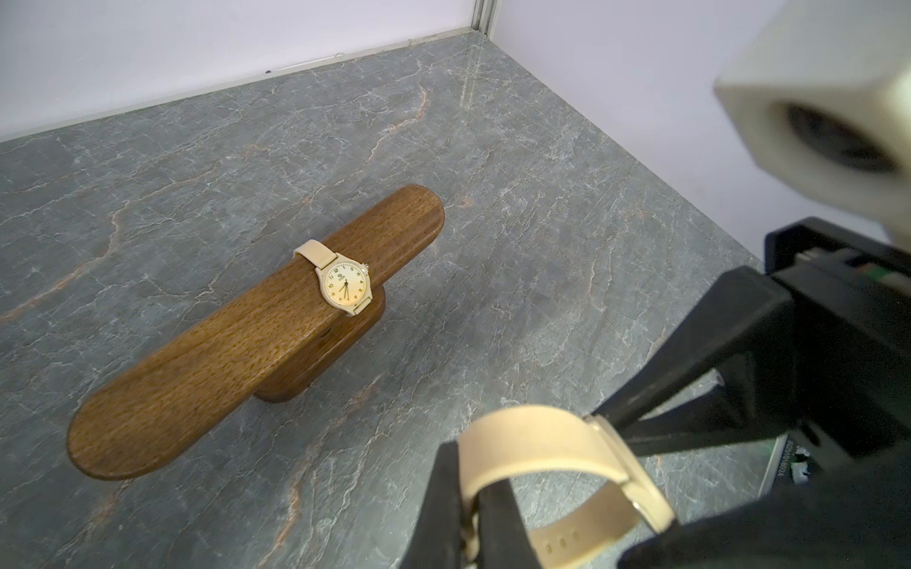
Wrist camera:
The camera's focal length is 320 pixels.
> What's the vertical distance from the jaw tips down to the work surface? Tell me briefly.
The tool tip's height over the work surface is 18.0 centimetres.
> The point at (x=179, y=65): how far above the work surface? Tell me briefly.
The point at (x=179, y=65) is 1.6 centimetres above the work surface.
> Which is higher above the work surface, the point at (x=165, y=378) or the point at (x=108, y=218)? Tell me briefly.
Of the point at (x=165, y=378) and the point at (x=108, y=218), the point at (x=165, y=378) is higher.
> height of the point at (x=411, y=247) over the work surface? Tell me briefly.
Measured up from the work surface, the point at (x=411, y=247) is at 7.7 centimetres.
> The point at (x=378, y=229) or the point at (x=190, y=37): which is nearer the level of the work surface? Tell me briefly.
Of the point at (x=378, y=229) and the point at (x=190, y=37), the point at (x=190, y=37) is lower.
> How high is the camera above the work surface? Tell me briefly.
The camera is 28.5 centimetres above the work surface.
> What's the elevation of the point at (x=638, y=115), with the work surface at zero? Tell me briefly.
Measured up from the work surface, the point at (x=638, y=115) is at 3.8 centimetres.
